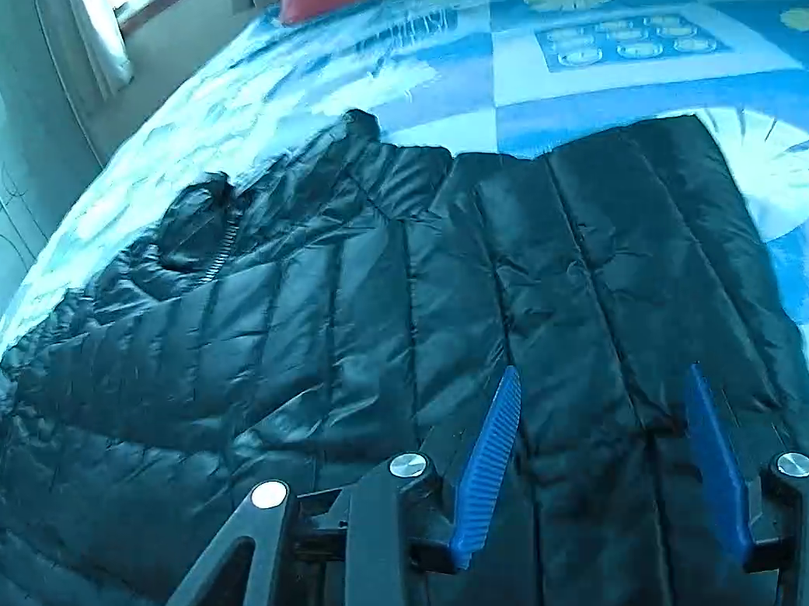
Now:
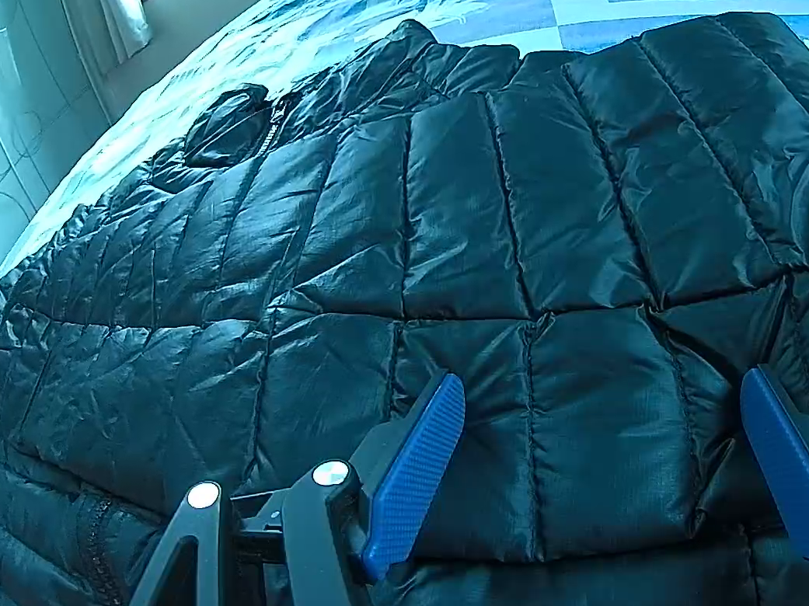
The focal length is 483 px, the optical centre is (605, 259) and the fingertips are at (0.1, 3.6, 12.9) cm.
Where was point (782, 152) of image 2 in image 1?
[663, 298]
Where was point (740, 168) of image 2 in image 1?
[620, 318]
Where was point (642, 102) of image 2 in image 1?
[540, 236]
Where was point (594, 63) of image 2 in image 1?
[503, 185]
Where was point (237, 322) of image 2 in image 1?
[210, 456]
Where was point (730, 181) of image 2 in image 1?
[609, 332]
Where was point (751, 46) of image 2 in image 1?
[657, 164]
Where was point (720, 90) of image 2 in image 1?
[614, 223]
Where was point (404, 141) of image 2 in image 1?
[334, 277]
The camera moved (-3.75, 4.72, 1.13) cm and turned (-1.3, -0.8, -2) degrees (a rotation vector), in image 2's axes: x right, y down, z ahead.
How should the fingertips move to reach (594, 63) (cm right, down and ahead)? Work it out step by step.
In image 1: (503, 185)
Lens distortion: too large to triangulate
Depth by eye ≈ 20.8 cm
Right of the camera ≈ -0.5 cm
Down from the camera ≈ -9.0 cm
From the fingertips = (right, down, depth) - fingertips = (-0.5, -9.0, 20.8) - (0.1, 3.6, 12.9) = (-0.6, -12.6, 7.9) cm
Is that point where the fingertips would close? no
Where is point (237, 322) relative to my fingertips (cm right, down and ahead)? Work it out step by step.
In image 1: (210, 456)
Lens distortion: too large to triangulate
Depth by eye ≈ 13.1 cm
Right of the camera ≈ -12.9 cm
Down from the camera ≈ 2.2 cm
From the fingertips = (right, down, depth) - fingertips = (-12.9, 2.2, 13.1) - (0.1, 3.6, 12.9) = (-13.0, -1.4, 0.2) cm
Is that point where the fingertips would close? no
